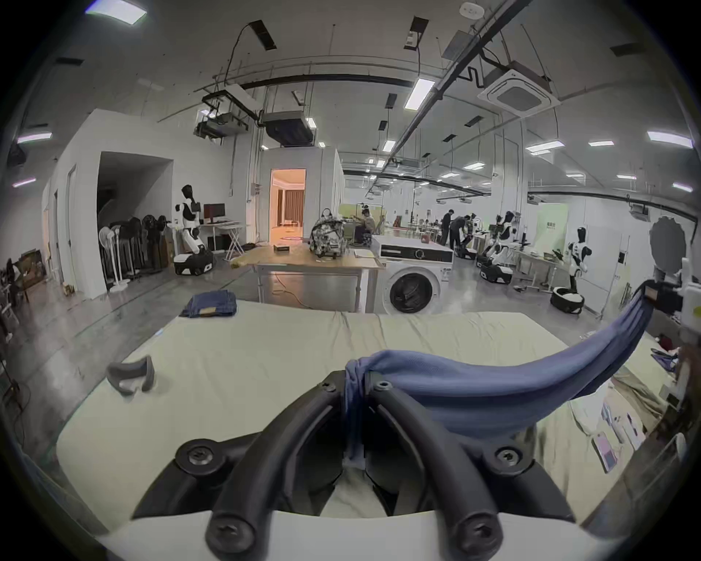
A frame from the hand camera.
Q1. Find out if pixel column 311, row 152 is farther than 10m from the camera
(yes/no)
A1. no

Q2. Find out if pixel column 499, row 349 is farther than 0.3m from the camera
(yes/no)
A2. yes

Q3. Find out if pixel column 329, row 356 is farther than 1.6m from the camera
(yes/no)
A3. no

Q4. Find out if pixel column 230, row 302 is farther than 0.4m from the camera
(yes/no)
A4. yes

